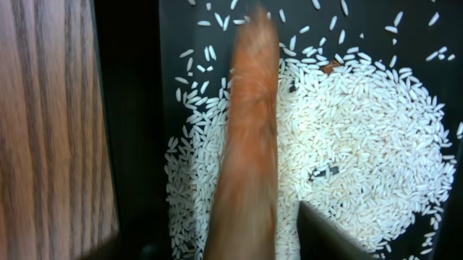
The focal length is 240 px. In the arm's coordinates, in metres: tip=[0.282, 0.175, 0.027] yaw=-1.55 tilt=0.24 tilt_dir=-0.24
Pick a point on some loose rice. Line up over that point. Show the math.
Loose rice: at (362, 144)
Where the gripper would land: (226, 175)
Gap right in the picture ~ 0.077 m
Gap up in the picture ~ 0.017 m
Picture right, in the arm's axes = (cos(yaw), sin(yaw)) = (cos(-1.55), sin(-1.55)) = (0.021, -1.000)
Picture up, in the arm's axes = (-sin(yaw), cos(yaw)) = (1.000, 0.021)
Move = gap right * picture right + gap up * picture up = 0.077 * (0.021, -1.000) + 0.017 * (1.000, 0.021) = (0.019, -0.077) m
New position = tip + move = (0.282, 0.175) + (0.019, -0.077) = (0.301, 0.098) m
Length of the move = sqrt(0.019**2 + (-0.077)**2) = 0.079 m
Already lined up (within 0.02 m)? 0.079 >= 0.02, so no
